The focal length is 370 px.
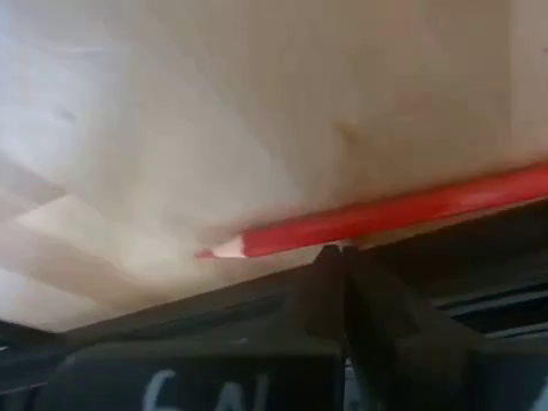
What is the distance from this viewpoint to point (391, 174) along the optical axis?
84 millimetres

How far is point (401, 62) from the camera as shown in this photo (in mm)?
60

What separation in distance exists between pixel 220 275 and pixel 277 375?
0.09 metres

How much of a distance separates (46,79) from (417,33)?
6.1cm

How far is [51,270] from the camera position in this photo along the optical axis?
0.12 meters

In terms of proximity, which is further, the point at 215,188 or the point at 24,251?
the point at 24,251

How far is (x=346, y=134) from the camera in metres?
0.07

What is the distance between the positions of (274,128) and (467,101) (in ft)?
0.12

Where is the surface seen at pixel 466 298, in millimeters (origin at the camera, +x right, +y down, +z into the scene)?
(56, 27, 102)

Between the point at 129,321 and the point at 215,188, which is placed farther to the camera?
the point at 129,321

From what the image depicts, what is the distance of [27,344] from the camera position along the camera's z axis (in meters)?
0.15

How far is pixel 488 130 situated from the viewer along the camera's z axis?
7.3cm

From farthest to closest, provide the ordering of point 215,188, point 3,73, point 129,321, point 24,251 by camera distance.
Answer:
1. point 129,321
2. point 24,251
3. point 215,188
4. point 3,73

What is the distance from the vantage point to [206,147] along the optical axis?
0.250 ft

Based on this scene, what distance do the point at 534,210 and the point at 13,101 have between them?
12.1 cm

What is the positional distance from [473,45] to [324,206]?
1.91 inches

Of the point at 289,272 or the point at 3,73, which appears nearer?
the point at 3,73

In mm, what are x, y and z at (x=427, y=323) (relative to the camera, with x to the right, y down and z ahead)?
(27, 21, 62)

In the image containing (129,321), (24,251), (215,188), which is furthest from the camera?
(129,321)

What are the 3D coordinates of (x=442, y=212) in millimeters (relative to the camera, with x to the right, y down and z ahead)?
(42, 2, 90)

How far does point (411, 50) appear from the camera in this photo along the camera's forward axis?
0.192 feet

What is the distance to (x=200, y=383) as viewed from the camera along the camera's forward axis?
0.04m

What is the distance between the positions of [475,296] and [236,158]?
78 millimetres
